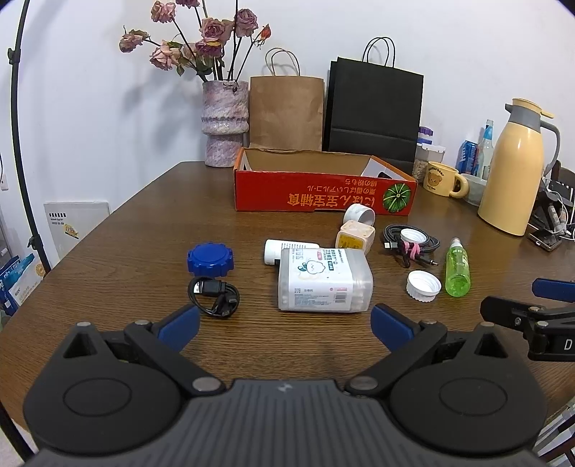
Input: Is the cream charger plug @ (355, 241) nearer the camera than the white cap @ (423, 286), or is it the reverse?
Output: the white cap
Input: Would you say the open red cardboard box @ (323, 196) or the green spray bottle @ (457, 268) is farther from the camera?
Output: the open red cardboard box
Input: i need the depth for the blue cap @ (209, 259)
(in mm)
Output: 275 millimetres
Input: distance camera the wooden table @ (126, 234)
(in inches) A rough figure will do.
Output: 14 inches
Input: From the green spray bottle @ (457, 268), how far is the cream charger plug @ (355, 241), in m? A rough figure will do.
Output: 0.13 metres
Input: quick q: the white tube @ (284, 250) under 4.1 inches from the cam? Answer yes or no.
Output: no
